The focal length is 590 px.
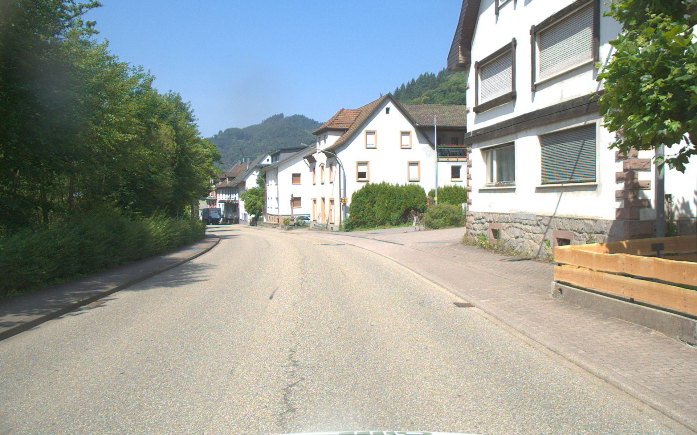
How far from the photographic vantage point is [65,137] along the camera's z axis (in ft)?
58.7

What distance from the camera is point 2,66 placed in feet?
43.4

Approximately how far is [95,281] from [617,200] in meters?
12.0

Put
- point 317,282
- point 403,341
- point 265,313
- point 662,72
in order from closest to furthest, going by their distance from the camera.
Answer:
point 403,341 → point 662,72 → point 265,313 → point 317,282

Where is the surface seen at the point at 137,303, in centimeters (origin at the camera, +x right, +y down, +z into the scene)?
(-401, 159, 1086)

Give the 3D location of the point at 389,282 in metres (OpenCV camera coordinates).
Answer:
(0.80, 1.50, 13.39)

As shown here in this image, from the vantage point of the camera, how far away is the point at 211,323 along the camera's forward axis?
27.6ft

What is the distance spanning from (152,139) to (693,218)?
2611 cm

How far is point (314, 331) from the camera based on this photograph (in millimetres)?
7770

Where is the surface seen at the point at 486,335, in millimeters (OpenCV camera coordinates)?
(1718, 1503, 7610)

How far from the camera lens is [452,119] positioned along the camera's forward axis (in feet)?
185

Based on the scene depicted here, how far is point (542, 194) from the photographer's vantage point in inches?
646

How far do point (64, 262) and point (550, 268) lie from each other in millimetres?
11404

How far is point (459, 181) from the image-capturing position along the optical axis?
56.4 metres

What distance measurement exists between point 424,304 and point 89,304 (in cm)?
632

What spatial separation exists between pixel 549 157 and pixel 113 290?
1156 cm

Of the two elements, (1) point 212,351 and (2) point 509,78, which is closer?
(1) point 212,351

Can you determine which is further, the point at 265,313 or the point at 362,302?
the point at 362,302

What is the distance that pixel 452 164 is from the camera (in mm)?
56097

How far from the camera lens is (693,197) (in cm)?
1271

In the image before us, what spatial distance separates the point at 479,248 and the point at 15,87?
14.4 metres

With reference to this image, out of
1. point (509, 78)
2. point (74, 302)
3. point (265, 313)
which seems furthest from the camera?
point (509, 78)

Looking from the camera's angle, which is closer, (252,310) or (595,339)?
(595,339)
